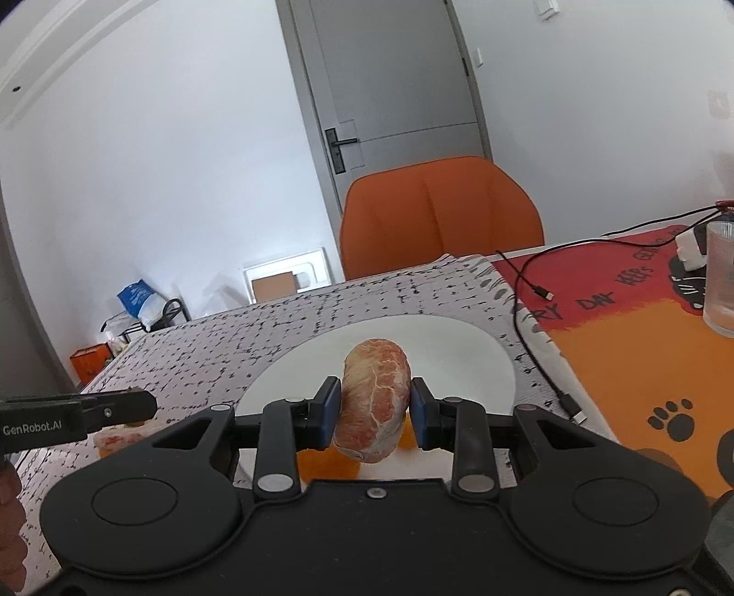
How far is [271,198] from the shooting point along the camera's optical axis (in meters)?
1.65

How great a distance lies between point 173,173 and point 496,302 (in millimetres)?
1871

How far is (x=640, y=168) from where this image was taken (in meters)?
0.60

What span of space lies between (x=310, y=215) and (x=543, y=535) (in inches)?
69.20

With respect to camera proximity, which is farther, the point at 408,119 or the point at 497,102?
the point at 408,119

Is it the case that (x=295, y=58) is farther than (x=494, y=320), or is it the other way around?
(x=295, y=58)

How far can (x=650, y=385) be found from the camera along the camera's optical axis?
0.20m

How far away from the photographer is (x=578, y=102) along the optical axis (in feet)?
2.44

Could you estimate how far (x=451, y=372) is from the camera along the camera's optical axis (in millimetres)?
262

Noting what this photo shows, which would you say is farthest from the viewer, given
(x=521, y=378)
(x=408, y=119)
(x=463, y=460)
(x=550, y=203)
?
(x=408, y=119)

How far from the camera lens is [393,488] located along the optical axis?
0.06 metres

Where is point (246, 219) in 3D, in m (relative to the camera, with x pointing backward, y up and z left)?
(-1.685, 0.442, 0.692)

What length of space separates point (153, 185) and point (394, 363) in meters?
2.04

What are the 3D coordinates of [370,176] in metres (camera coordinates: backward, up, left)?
(-0.779, 0.302, 0.016)

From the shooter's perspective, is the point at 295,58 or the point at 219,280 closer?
the point at 295,58

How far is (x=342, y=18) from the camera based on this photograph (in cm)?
127.9

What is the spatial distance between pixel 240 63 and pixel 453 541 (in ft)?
6.43

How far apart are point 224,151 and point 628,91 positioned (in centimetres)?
174.2

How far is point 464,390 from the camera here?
9.50 inches

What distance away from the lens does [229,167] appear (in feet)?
5.16

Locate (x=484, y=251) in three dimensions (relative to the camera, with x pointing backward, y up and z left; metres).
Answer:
(-0.778, 0.123, -0.253)

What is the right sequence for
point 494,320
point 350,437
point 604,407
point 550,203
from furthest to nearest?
point 550,203 > point 494,320 > point 604,407 > point 350,437

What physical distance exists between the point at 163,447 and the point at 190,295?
2067mm
